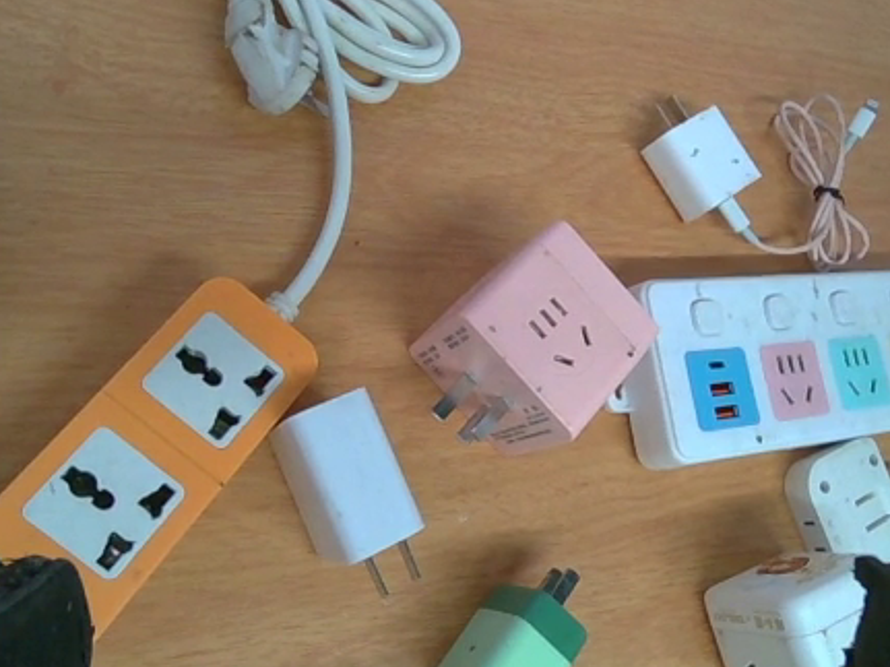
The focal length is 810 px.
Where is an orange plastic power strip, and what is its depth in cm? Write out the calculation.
Location: (149, 451)
Edge pixels: (47, 445), (164, 558)
Apparent size = √((164 − 47)² + (558 − 445)²) = 163 px
Physical size ≈ 4.9 cm
Distance from the camera = focal length × physical size / apparent size = 810 × 4.9 / 163 = 24.3 cm
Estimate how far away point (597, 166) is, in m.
0.387
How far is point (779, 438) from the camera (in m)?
0.348
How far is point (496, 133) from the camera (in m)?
0.369
